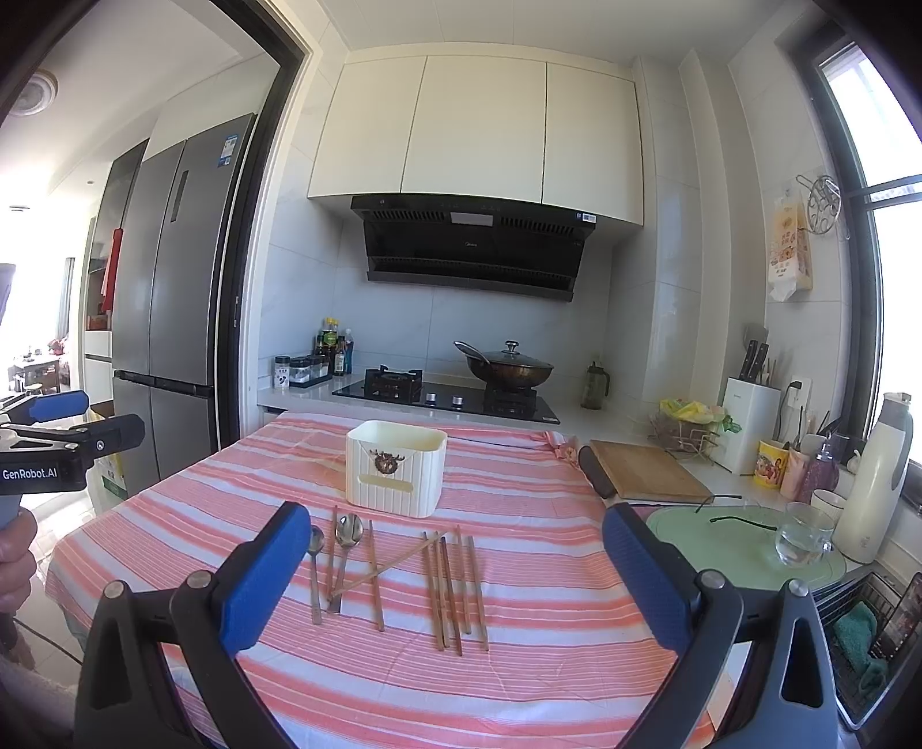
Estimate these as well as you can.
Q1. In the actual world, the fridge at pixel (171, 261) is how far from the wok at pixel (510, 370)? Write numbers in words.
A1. Fifty-four inches.

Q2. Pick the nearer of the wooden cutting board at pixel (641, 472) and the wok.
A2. The wooden cutting board.

